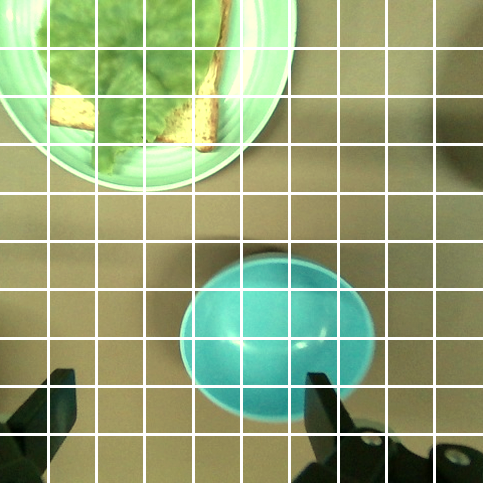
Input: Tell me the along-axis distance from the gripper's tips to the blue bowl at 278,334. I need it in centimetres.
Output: 16.0 cm
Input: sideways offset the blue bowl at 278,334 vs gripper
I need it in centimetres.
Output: right by 6.2 cm
